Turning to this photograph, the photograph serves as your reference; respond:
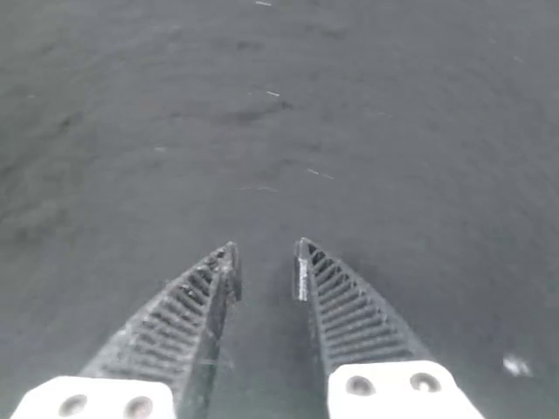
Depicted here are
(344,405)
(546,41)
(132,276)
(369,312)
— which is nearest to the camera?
(344,405)

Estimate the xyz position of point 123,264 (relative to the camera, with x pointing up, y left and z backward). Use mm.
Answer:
(-23, 57, -151)

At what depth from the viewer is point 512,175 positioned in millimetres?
183

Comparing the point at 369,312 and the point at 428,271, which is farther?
the point at 428,271

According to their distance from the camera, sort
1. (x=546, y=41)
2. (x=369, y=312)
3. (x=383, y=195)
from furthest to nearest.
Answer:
(x=546, y=41) → (x=383, y=195) → (x=369, y=312)

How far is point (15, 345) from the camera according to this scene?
0.458 feet

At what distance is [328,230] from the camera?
0.164 meters

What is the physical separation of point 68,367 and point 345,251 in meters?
0.111

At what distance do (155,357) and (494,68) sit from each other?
199 mm

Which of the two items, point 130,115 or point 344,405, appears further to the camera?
point 130,115

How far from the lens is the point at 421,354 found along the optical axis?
0.086 m

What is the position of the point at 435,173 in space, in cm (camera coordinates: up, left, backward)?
(1.3, -7.2, -17.7)

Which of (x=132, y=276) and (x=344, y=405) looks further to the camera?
(x=132, y=276)

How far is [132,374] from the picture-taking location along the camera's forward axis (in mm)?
82

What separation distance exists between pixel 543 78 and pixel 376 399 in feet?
0.645

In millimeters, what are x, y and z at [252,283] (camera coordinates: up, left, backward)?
(-31, 9, -156)

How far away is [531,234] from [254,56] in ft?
0.482

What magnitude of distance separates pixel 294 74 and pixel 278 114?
2.1 cm

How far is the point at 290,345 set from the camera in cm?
15.2

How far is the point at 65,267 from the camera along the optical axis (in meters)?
0.148

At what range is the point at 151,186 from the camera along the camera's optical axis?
0.159 m

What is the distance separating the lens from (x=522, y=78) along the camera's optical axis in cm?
19.6

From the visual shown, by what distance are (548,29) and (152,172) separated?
213 millimetres
